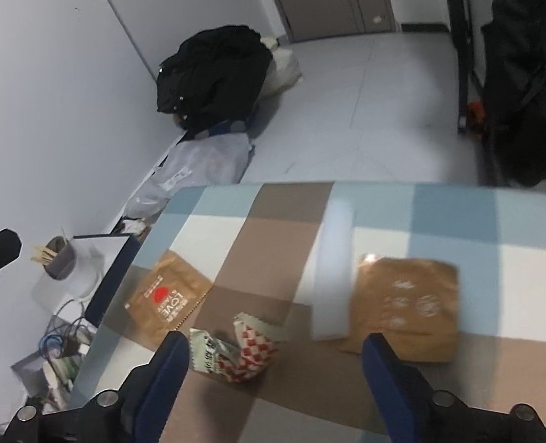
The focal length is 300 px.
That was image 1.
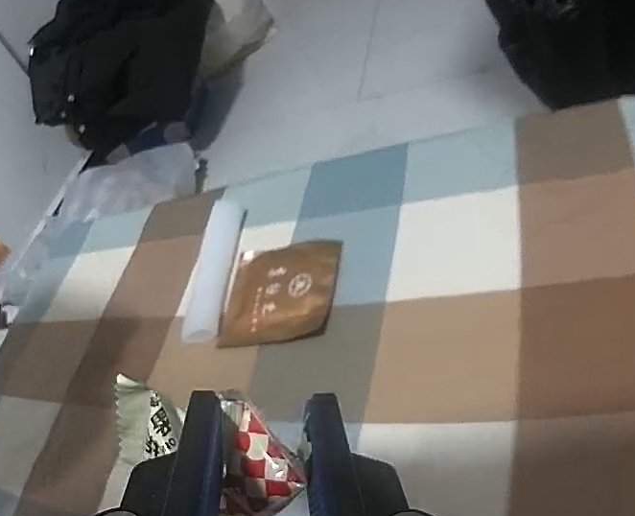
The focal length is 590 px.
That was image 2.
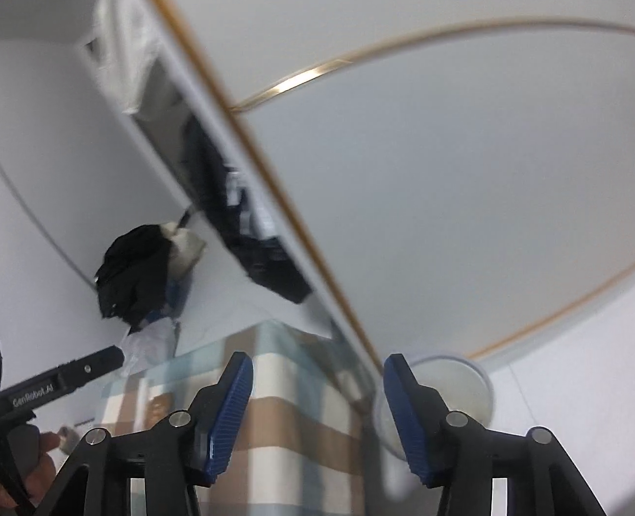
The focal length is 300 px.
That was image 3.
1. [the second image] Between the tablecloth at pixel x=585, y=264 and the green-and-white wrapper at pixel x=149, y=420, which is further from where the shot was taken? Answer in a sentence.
When the green-and-white wrapper at pixel x=149, y=420 and the tablecloth at pixel x=585, y=264 are compared by camera distance, the farther is the tablecloth.
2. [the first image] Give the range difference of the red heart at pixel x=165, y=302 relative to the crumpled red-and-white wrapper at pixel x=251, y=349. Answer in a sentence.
Seen from the camera, the red heart at pixel x=165, y=302 lies further off than the crumpled red-and-white wrapper at pixel x=251, y=349 by about 0.069 metres.
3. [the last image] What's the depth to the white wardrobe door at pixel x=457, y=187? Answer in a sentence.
From the lens, the white wardrobe door at pixel x=457, y=187 is about 0.306 metres away.
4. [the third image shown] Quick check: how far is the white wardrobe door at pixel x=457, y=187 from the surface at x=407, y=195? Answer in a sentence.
Going straight from the white wardrobe door at pixel x=457, y=187 to the surface at x=407, y=195 covers 0.063 metres.
